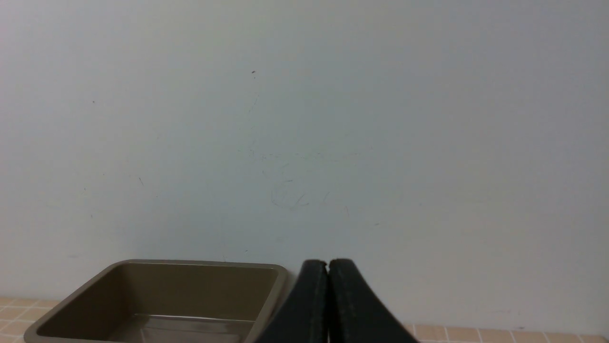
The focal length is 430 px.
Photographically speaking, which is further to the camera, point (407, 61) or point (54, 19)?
point (54, 19)

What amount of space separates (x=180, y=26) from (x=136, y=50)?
0.08 metres

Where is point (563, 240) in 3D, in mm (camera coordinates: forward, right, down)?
(615, 354, 87)

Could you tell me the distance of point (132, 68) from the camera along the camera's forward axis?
651mm

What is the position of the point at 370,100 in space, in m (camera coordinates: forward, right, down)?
(0.604, 0.080, -0.110)

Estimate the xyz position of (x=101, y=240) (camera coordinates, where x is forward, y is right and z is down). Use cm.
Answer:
(75.2, -36.9, 10.7)

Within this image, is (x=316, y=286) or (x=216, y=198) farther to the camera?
(x=216, y=198)

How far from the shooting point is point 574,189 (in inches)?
23.33

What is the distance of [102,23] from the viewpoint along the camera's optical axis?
0.64m

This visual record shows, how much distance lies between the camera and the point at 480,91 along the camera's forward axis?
577 millimetres

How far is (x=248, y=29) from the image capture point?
0.60 metres

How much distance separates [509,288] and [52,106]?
76.5 cm

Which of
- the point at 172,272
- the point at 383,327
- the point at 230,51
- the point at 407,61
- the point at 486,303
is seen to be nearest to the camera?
the point at 383,327

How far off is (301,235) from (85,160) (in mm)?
375

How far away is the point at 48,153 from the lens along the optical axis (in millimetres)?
719

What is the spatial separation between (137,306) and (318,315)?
0.74 meters

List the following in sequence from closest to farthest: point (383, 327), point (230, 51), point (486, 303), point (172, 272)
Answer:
point (383, 327) < point (230, 51) < point (486, 303) < point (172, 272)

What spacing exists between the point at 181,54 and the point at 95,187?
10.86 inches

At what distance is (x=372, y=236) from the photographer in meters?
0.66

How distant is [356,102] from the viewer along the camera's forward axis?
0.61m

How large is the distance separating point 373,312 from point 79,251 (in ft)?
2.65

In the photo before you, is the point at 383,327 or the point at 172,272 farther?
the point at 172,272

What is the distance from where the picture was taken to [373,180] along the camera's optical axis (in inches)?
25.08
